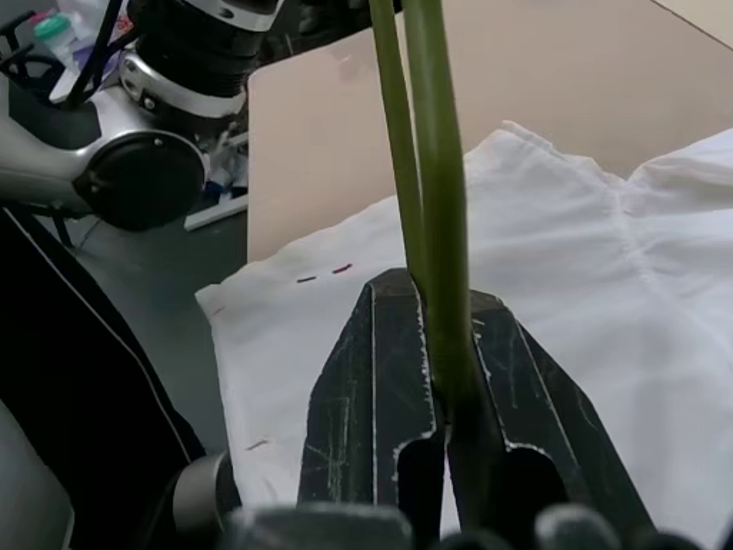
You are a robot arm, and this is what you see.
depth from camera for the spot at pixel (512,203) 0.353 m
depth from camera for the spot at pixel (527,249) 0.325 m
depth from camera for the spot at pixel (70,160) 0.296 m
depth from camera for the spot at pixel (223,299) 0.393 m
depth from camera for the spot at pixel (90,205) 0.313 m
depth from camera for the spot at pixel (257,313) 0.372 m
